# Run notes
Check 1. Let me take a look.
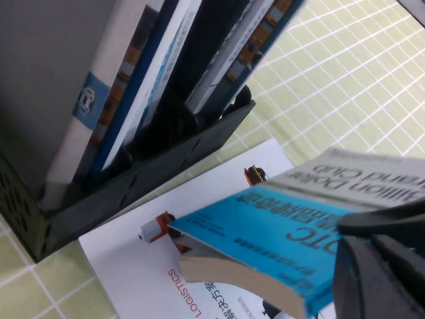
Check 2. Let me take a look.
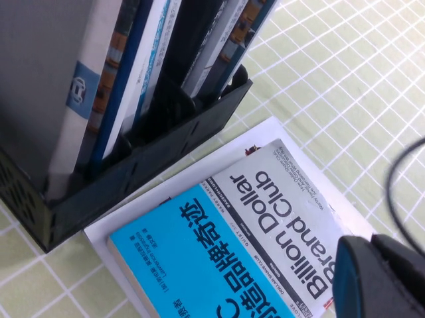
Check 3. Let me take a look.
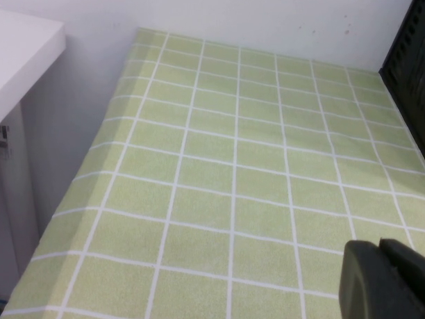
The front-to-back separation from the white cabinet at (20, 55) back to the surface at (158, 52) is 8 cm.
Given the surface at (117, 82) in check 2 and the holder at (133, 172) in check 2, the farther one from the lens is the holder at (133, 172) in check 2.
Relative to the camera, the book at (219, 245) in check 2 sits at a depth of 41 cm.
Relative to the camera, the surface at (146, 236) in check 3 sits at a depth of 30 cm.
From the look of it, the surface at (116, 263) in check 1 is 40 cm from the camera.
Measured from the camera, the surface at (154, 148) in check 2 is 37 cm away.
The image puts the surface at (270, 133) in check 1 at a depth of 59 cm.
